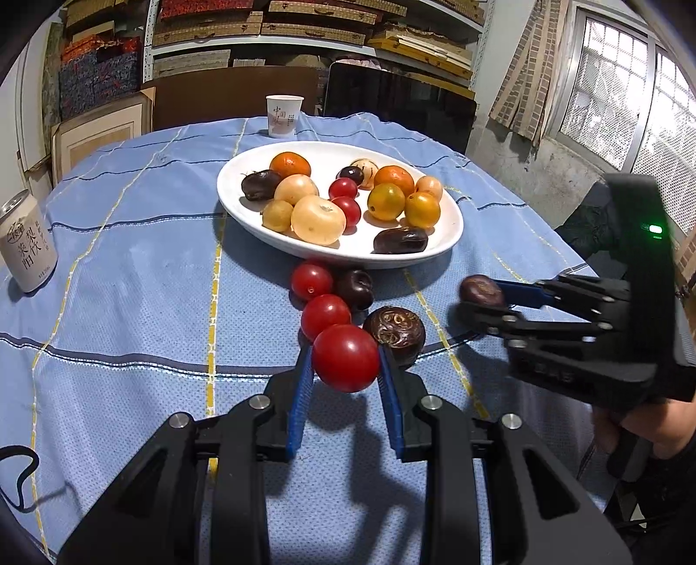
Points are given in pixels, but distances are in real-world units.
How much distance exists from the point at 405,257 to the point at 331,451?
0.132 metres

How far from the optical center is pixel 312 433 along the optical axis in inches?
4.87

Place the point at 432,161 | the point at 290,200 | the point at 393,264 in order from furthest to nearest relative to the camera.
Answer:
the point at 432,161 → the point at 290,200 → the point at 393,264

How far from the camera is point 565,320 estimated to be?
8.51 inches

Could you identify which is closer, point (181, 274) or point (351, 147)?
point (181, 274)

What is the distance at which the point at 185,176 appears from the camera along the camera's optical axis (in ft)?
0.957

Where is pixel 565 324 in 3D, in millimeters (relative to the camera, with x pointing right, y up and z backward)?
(120, -20, -107)

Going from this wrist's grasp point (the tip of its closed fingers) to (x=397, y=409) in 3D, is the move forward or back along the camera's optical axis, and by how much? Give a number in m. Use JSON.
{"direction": "back", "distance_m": 0.054}

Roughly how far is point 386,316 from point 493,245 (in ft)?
0.695

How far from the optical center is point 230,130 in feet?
1.519

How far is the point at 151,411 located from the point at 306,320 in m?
0.108

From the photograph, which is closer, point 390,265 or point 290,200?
point 390,265

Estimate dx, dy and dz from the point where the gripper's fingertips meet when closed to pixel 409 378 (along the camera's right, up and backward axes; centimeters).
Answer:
(2.4, 0.1, 4.0)

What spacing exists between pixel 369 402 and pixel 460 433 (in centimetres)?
8.7

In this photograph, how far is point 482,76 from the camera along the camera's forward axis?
1.198m

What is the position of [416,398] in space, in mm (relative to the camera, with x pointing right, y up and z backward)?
(24, -37, -81)

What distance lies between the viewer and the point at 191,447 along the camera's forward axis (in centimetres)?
5.6

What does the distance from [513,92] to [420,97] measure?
582 mm

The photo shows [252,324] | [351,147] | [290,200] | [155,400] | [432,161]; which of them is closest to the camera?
[155,400]

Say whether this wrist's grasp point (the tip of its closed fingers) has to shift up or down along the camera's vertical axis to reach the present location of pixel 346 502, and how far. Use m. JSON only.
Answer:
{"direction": "down", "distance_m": 0.071}

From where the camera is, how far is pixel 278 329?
167mm

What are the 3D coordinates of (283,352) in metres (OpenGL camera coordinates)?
(-0.037, -0.040, -0.157)

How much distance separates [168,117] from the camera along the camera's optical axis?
86.7 cm

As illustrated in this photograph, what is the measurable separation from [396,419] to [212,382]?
0.360ft

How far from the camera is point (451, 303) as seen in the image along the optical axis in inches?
8.28

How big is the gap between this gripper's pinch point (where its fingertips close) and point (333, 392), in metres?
0.029

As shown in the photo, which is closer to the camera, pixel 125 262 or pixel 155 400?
pixel 155 400
